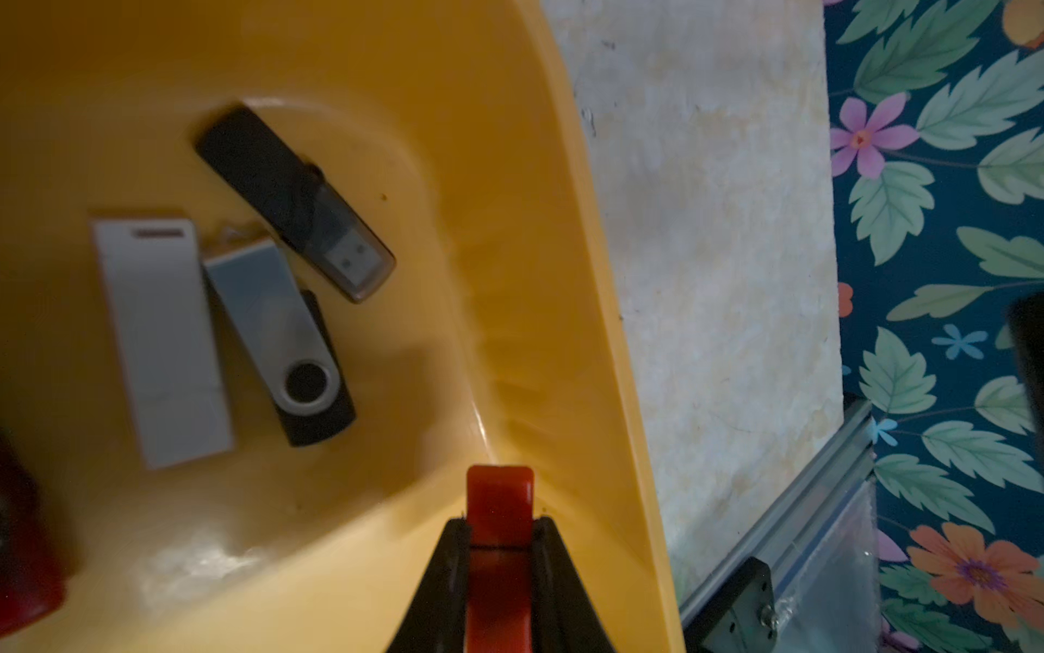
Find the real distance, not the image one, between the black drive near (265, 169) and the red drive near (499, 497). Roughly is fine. 10 cm
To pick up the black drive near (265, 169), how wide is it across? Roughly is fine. 2 cm
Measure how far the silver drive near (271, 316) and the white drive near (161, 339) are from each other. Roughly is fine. 2 cm
